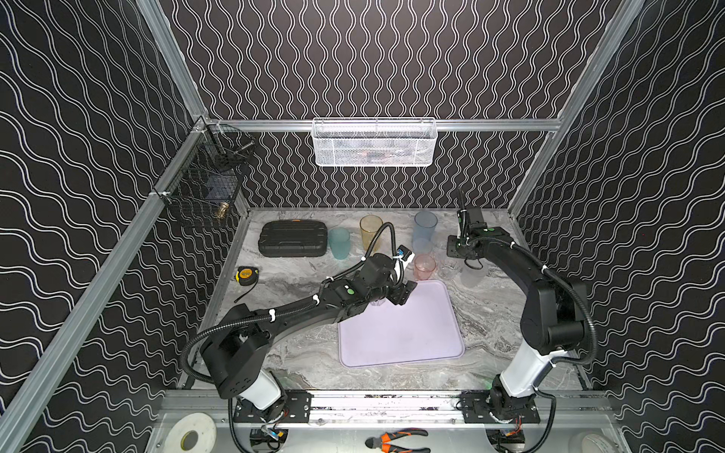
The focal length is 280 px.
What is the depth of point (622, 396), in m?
0.722
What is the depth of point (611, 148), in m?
0.769
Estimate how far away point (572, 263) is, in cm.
90.5
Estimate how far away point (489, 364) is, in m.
0.835
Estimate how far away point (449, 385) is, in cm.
79.8
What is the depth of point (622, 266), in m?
0.718
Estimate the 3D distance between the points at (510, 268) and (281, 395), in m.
0.582
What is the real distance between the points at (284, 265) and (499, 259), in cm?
75.0
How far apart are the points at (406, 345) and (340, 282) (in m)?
0.376
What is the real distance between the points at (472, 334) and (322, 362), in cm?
47.3
